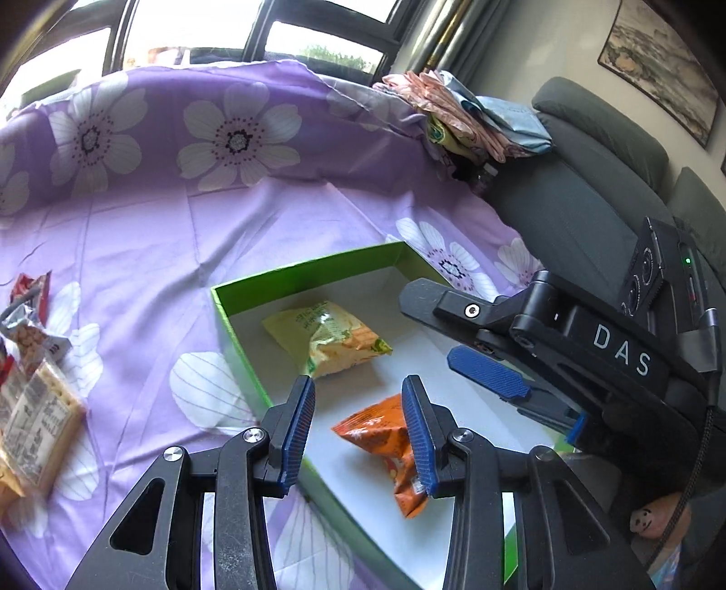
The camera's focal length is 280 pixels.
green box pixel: (x=231, y=336)
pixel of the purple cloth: (x=282, y=235)
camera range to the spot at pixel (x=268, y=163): 17.2 inches
